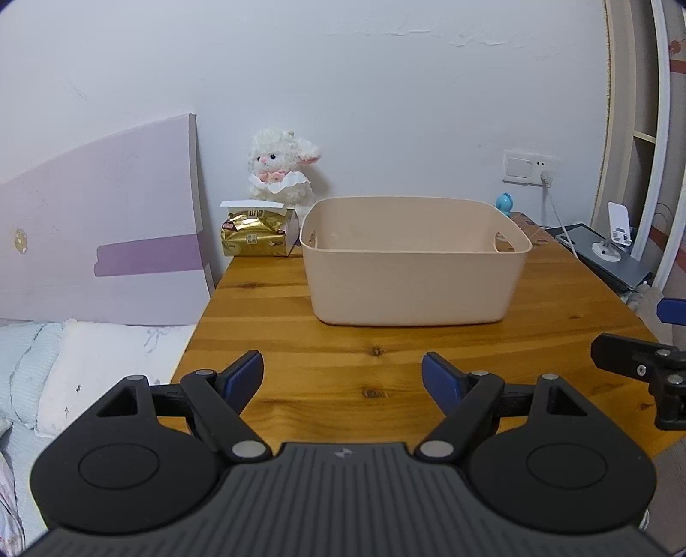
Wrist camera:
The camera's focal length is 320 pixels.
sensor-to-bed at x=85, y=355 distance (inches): 27.4
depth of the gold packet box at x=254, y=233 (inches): 23.2
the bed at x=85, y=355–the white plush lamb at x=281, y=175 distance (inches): 30.4
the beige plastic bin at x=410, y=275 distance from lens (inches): 14.1
